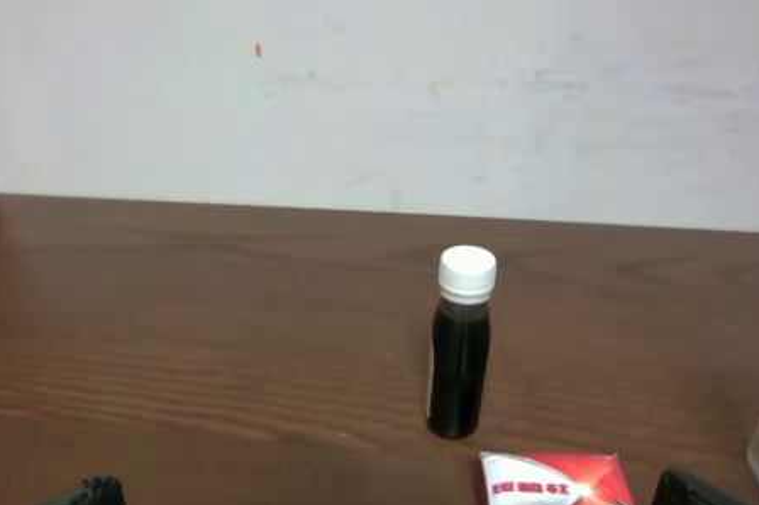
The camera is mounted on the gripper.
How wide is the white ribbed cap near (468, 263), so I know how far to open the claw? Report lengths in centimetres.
2.9
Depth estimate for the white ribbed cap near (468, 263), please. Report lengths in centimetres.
28.8
